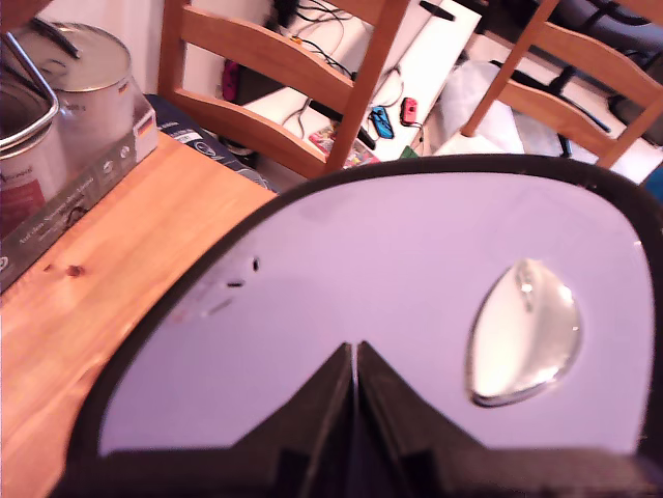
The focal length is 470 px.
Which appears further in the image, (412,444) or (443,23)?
(443,23)

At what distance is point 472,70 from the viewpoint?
1.81m

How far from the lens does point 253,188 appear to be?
55.1 centimetres

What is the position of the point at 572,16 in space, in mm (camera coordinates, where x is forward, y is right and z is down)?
(1567, 789, -771)

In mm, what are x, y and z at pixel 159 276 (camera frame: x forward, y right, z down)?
(451, -169, 28)

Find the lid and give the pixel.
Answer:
(526, 337)

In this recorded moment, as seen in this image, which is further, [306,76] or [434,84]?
[434,84]

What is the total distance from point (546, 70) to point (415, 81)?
4.022ft

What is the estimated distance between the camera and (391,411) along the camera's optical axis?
0.09 metres

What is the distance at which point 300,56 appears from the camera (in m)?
0.67

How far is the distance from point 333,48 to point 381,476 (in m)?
1.32

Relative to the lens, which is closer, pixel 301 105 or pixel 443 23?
pixel 301 105

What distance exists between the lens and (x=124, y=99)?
443 mm

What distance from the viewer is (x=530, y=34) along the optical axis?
961 millimetres

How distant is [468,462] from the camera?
5.5 centimetres

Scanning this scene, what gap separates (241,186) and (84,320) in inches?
8.74

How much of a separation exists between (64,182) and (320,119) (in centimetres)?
81.2

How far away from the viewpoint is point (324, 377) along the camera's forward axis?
108mm
